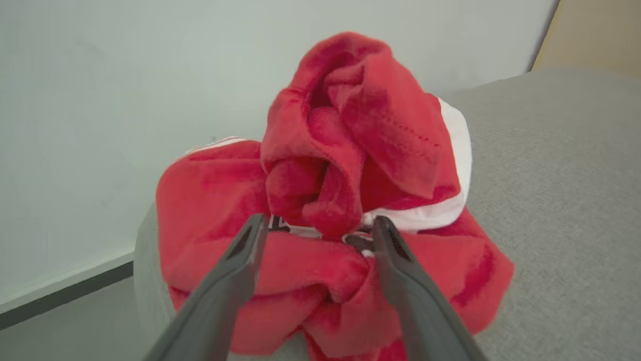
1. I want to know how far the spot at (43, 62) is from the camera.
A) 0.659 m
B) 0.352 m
B) 0.352 m
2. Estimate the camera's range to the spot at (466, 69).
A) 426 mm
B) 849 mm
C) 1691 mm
B) 849 mm
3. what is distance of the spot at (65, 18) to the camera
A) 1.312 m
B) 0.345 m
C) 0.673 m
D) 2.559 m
B) 0.345 m
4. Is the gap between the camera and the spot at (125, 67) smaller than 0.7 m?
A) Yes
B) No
A) Yes
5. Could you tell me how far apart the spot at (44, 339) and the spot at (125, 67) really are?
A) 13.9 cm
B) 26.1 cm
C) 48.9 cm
C) 48.9 cm
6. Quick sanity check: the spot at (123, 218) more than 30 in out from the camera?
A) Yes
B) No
B) No
